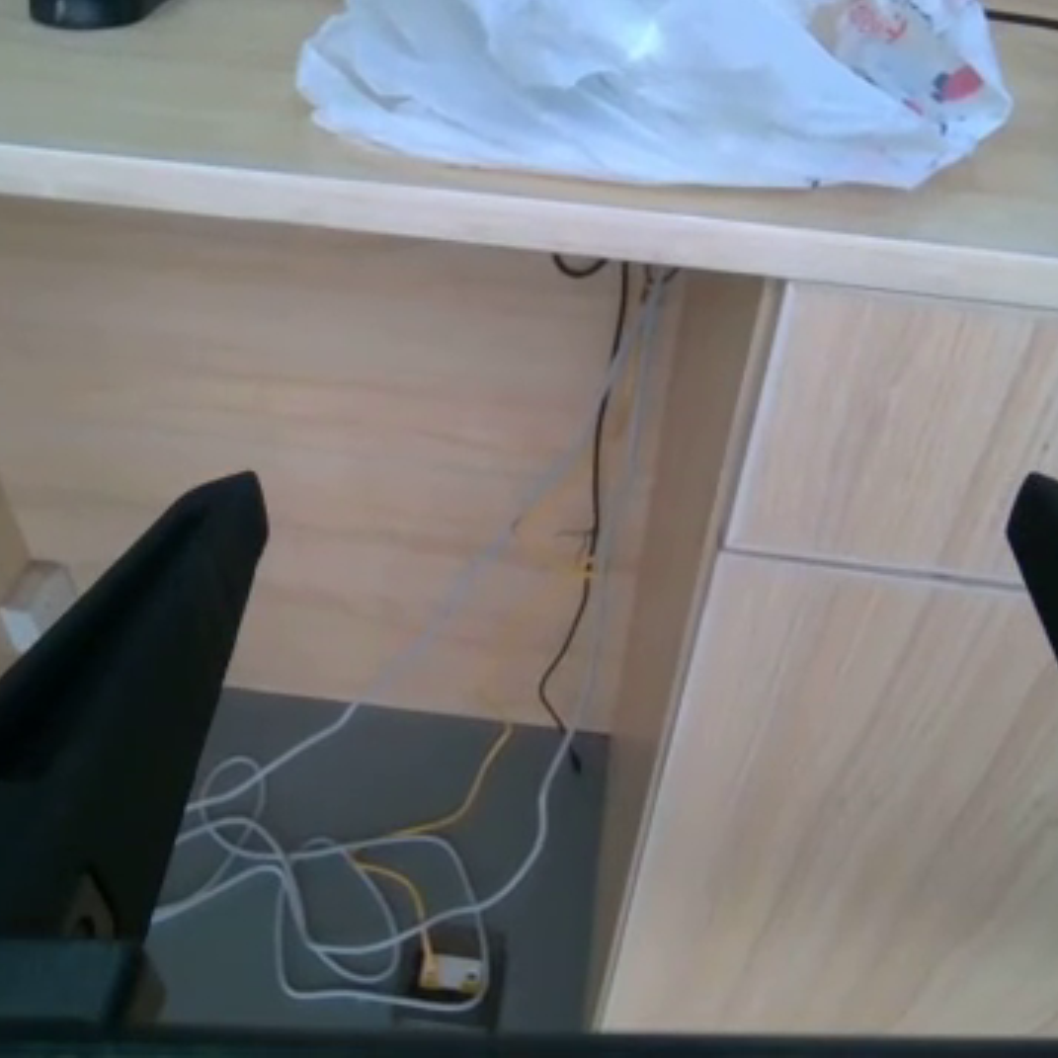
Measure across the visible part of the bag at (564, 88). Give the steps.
Actual size: about 26.1 cm
Edge pixels: (300, 88), (1003, 88)
Apparent size = 1003 - 300 = 703 px
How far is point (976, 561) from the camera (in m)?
0.393
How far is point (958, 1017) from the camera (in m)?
0.673
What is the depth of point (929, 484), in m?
0.374
